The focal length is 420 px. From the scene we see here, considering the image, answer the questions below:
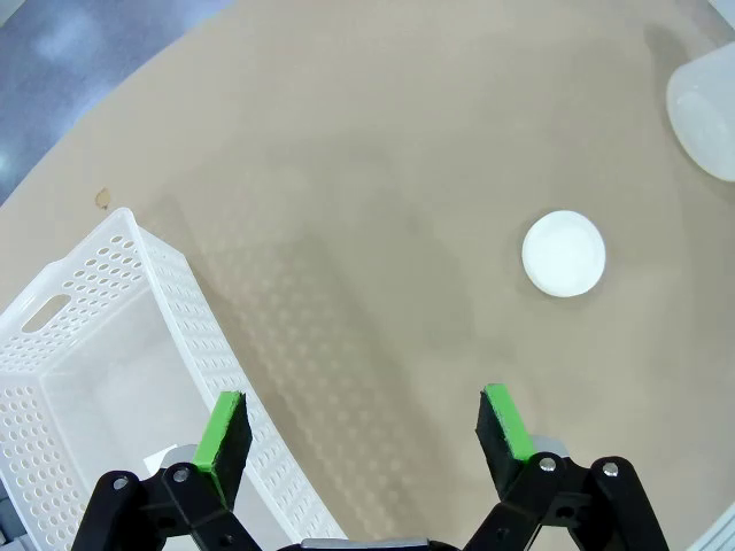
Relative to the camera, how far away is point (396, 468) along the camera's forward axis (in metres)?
0.24

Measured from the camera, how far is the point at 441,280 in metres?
0.25

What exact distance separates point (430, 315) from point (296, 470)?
0.13 metres

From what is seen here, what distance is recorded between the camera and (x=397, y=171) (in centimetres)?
26.5

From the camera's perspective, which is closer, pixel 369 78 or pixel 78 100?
pixel 369 78

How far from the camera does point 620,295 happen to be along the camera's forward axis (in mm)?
240

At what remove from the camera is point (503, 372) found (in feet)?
0.80

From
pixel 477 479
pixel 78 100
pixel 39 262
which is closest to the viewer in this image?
pixel 477 479

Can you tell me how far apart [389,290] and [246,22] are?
0.26 m

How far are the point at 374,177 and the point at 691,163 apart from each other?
0.25 meters

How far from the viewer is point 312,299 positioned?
0.855 feet

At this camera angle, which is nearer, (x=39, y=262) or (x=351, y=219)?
(x=351, y=219)

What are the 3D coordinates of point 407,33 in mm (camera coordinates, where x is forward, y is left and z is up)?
(279, -32, 192)

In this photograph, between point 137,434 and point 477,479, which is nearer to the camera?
point 477,479

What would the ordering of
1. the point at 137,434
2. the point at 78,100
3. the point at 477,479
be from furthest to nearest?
the point at 78,100 > the point at 137,434 > the point at 477,479

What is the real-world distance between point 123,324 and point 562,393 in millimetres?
310

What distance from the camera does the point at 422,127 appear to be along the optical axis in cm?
26.8

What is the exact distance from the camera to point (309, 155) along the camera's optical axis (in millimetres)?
273

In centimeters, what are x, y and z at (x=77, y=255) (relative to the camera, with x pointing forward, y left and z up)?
(20.0, 16.6, 1.6)

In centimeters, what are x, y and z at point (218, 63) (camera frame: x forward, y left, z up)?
(29.3, 12.0, 18.0)

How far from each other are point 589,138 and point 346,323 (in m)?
0.21

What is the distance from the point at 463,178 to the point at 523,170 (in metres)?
0.04

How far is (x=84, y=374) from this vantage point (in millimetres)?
274
